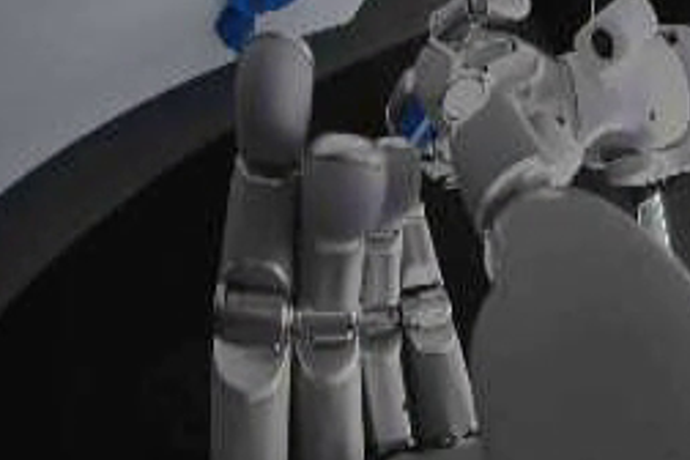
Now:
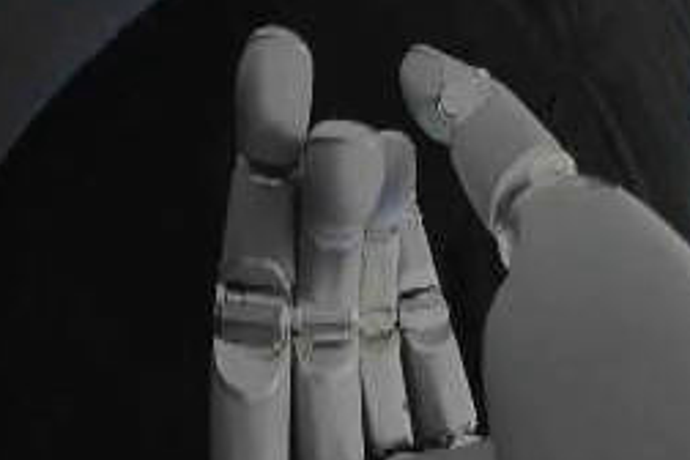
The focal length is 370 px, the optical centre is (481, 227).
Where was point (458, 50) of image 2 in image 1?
hidden
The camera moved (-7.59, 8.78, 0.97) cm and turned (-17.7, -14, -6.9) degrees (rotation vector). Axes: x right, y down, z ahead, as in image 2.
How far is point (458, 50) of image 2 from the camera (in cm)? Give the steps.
In image 1: hidden, so can't triangulate
Depth by eye ≈ 74.3 cm
